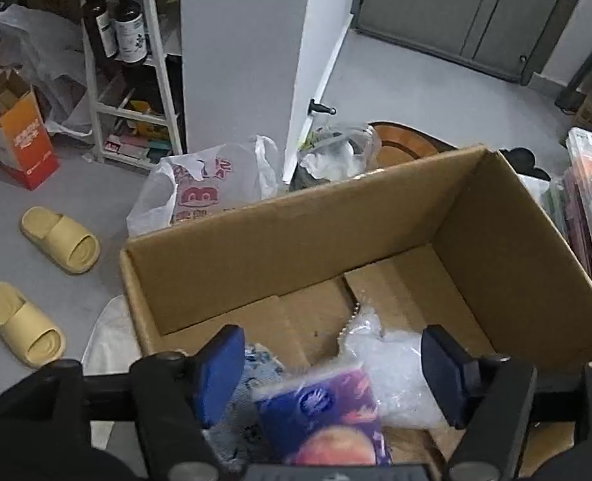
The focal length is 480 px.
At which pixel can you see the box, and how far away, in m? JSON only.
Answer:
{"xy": [274, 255], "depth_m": 0.242}

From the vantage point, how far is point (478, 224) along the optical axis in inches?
10.71

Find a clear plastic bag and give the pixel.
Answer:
[397, 370]

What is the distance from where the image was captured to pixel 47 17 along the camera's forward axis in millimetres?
1039

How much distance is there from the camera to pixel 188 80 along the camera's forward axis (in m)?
0.972

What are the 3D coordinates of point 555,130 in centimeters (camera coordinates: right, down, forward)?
(96.1, -40.6, 156.2)

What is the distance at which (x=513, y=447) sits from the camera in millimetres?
64

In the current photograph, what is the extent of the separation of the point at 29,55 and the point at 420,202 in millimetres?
1171

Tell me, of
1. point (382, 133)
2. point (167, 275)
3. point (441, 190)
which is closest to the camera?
point (167, 275)

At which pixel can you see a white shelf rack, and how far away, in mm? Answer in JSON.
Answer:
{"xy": [133, 62], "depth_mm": 889}

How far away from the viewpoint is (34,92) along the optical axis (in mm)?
1099

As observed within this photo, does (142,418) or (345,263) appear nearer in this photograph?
(142,418)

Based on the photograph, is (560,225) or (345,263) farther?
(560,225)

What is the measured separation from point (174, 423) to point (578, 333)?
0.723 feet

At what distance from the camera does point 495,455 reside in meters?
0.063

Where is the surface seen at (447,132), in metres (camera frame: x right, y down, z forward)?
(0.487, -0.350, 1.469)

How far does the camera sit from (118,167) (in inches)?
48.14

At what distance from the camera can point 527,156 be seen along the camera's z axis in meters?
1.368

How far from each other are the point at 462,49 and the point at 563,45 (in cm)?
40.8

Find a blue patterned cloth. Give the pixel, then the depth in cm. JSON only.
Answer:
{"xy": [262, 363], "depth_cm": 24.4}

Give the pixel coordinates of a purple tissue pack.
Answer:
(327, 419)

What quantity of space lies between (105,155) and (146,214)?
0.465 m
